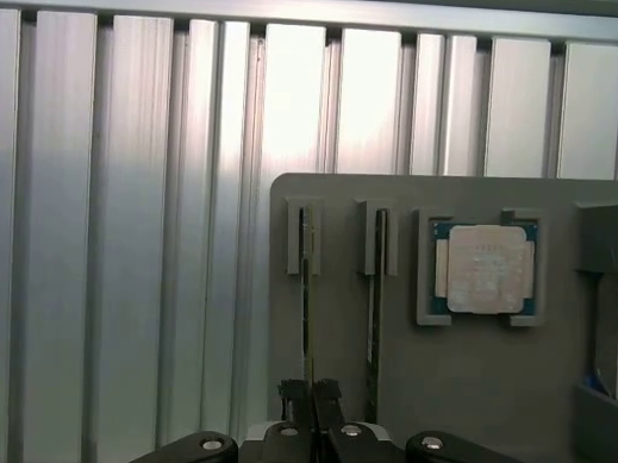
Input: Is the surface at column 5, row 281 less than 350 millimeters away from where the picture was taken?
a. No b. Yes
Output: b.
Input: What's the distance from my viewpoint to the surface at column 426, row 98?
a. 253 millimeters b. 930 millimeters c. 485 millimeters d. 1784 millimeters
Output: a.
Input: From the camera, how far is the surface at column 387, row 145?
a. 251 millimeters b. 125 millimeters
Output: a.
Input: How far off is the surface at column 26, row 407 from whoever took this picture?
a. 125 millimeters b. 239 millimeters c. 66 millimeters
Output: b.
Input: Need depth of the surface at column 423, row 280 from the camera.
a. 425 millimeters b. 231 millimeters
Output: b.
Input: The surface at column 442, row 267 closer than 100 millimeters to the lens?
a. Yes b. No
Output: b.
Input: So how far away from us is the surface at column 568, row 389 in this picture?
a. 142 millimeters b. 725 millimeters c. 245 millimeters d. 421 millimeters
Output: c.
